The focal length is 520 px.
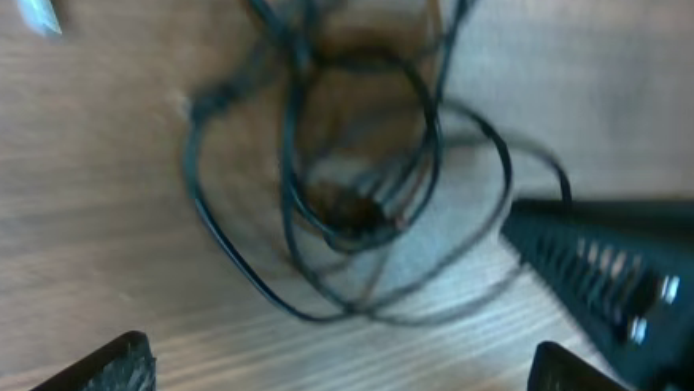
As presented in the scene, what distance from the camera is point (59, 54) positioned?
0.475 feet

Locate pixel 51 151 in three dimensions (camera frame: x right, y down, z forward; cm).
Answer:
(-8.8, -1.3, 15.3)

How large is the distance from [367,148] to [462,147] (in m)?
0.056

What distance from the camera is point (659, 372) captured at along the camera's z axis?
0.183 metres

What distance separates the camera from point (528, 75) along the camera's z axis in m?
0.254

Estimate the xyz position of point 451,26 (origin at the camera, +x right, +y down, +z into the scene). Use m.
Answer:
(0.045, -0.072, 0.217)

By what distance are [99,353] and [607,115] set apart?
30.4cm

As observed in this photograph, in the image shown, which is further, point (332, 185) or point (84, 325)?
point (332, 185)

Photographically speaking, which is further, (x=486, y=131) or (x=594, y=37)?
(x=594, y=37)

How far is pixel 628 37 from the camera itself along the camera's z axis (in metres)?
0.288

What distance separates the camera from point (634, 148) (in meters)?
0.336

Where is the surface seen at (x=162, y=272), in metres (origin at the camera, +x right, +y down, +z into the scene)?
(-0.066, 0.028, 0.186)

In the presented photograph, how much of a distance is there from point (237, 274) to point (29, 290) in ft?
0.231

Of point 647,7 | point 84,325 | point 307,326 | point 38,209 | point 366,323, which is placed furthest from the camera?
point 647,7

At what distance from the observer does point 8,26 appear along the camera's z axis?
0.446 ft

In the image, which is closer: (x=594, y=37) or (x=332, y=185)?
(x=332, y=185)

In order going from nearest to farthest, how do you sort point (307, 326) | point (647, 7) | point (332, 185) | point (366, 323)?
point (332, 185)
point (307, 326)
point (366, 323)
point (647, 7)

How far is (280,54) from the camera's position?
7.09 inches

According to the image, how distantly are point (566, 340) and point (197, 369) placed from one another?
281 millimetres

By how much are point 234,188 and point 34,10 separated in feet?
0.271

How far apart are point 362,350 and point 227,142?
0.134 meters

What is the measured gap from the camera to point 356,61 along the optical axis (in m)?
0.198

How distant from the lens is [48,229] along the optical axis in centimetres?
16.0
